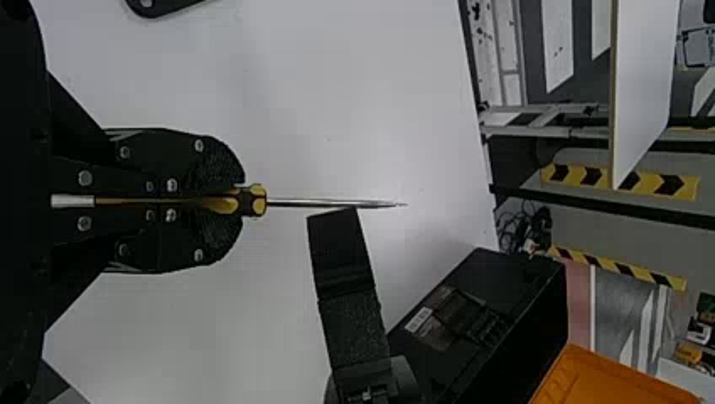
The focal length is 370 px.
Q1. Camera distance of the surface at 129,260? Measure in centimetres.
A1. About 13.5 centimetres

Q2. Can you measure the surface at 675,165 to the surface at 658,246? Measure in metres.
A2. About 0.486 metres

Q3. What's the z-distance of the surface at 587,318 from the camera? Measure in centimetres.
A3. About 369.5 centimetres

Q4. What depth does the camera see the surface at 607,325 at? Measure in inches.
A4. About 169.1 inches

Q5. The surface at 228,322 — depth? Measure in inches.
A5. About 14.8 inches

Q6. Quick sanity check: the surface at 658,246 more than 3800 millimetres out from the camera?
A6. No

